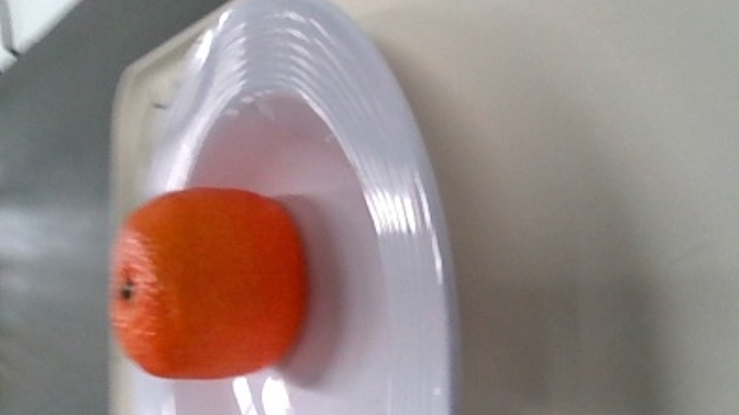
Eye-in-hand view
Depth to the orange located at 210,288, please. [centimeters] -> 22.3 cm
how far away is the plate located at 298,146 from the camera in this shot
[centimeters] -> 24.3 cm
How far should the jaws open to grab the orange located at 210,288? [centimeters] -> 6.4 cm
